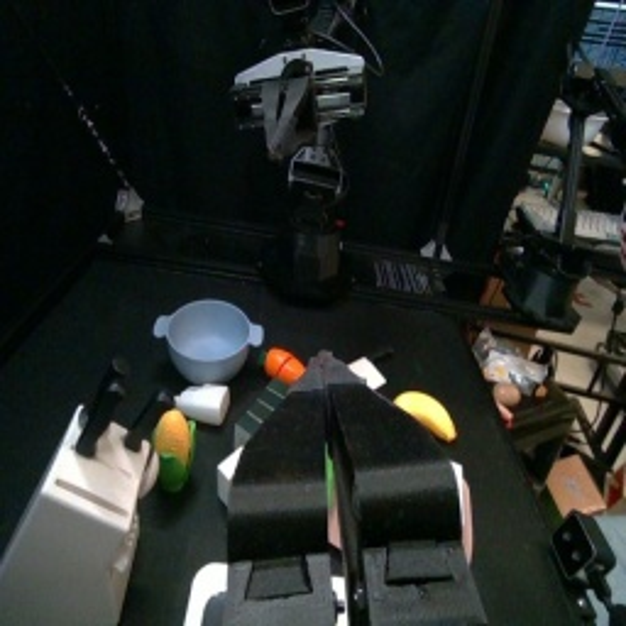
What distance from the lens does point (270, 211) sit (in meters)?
0.90

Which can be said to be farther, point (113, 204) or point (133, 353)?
point (113, 204)

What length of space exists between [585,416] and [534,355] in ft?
2.87

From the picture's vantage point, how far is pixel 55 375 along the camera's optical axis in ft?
1.70

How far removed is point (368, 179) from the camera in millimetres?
864

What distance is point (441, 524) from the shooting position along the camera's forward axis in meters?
0.07

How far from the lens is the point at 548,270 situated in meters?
0.77

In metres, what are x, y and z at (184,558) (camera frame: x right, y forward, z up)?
(-0.129, 0.378, -0.181)

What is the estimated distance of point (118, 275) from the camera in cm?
69.6

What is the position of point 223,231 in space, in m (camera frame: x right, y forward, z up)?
(-0.205, 0.870, 0.144)

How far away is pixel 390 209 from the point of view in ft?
2.91

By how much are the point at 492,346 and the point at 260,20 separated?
2.665 ft

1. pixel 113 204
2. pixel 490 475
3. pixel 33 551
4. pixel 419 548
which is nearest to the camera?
pixel 419 548

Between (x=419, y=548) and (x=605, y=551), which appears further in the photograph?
(x=605, y=551)

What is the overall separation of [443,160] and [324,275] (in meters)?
0.35

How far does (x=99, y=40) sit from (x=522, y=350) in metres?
1.13

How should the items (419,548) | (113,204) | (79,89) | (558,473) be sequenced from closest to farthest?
(419,548) → (79,89) → (113,204) → (558,473)

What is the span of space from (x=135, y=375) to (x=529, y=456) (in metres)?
0.96

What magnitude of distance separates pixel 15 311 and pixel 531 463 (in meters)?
1.16

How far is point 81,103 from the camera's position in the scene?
26.45 inches

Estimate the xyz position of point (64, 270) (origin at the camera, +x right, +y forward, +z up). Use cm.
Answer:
(-43.3, 66.0, 6.0)

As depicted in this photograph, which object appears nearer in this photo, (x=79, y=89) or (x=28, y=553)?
(x=28, y=553)

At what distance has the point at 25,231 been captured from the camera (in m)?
0.57
